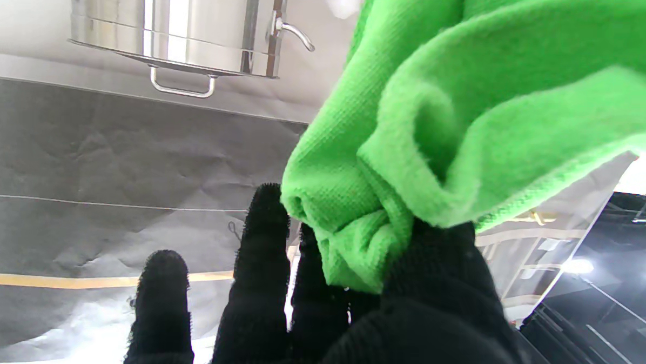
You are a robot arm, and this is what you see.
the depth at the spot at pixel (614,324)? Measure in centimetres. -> 321.7 centimetres
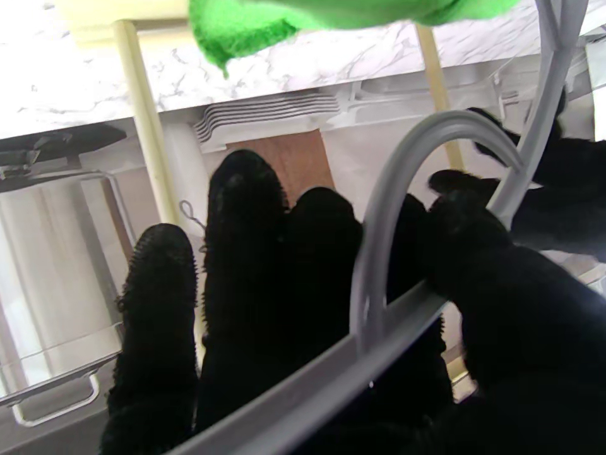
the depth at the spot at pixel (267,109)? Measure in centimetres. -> 54.1 centimetres
